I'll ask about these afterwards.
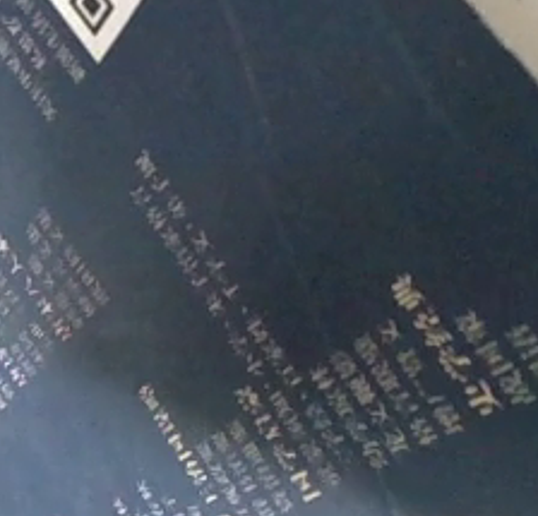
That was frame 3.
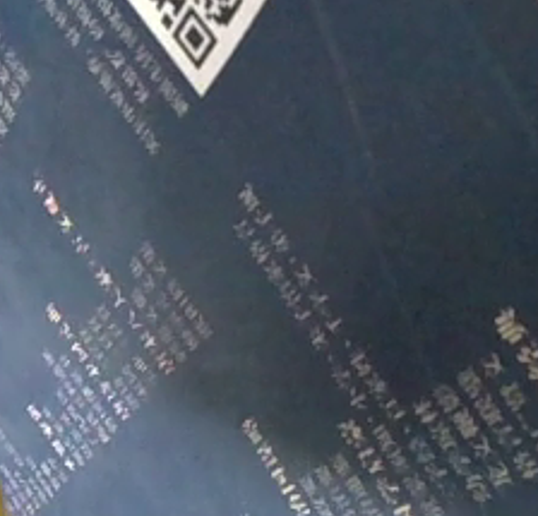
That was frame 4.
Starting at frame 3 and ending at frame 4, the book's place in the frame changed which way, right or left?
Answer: Right
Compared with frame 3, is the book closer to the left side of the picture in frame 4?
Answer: No
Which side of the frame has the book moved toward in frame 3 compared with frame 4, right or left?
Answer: Left
